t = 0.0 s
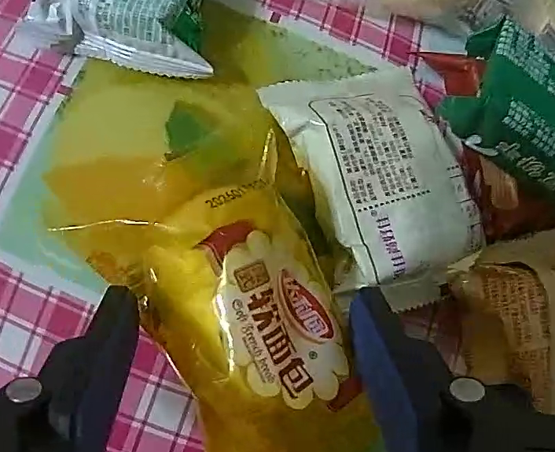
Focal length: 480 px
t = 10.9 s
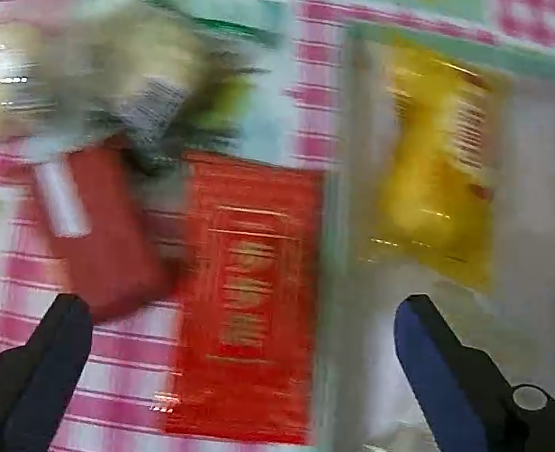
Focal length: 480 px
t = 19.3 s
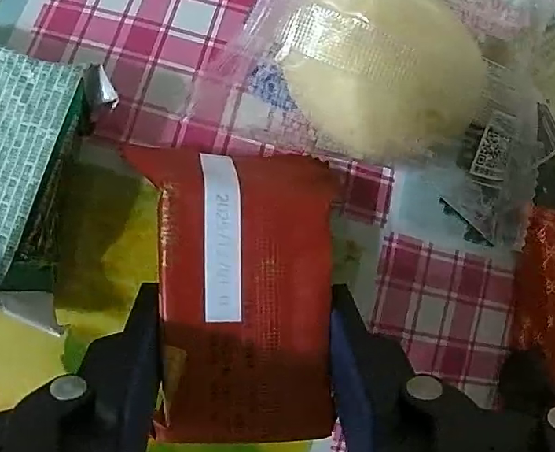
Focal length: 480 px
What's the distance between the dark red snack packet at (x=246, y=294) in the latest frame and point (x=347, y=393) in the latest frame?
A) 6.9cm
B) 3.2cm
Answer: B
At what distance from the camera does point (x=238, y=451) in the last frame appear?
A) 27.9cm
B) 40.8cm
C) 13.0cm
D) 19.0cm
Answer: C
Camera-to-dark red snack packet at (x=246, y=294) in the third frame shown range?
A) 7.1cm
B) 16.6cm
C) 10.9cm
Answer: C
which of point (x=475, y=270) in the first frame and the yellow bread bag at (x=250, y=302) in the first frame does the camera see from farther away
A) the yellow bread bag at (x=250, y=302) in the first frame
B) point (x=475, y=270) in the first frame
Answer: B
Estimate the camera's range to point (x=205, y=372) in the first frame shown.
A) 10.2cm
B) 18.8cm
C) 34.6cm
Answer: A
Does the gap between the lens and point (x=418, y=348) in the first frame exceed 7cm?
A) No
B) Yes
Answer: B
